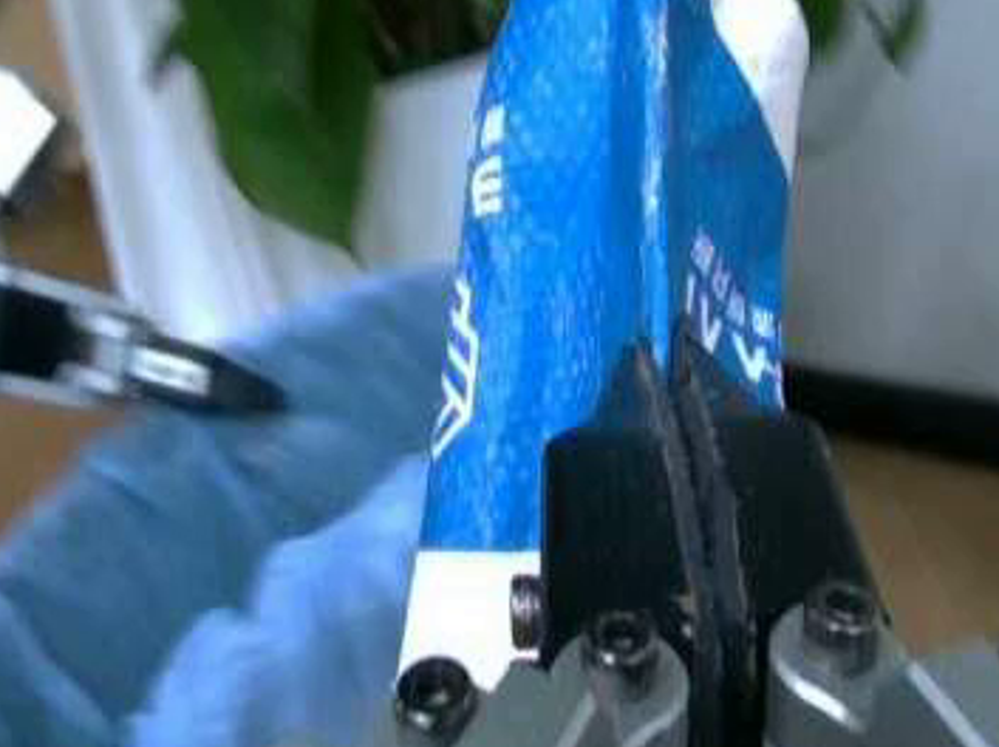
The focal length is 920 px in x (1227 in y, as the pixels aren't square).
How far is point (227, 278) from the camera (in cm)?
105.3
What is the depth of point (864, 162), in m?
0.94
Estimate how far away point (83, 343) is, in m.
0.35
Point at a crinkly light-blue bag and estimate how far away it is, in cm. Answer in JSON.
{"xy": [638, 114], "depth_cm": 14.3}
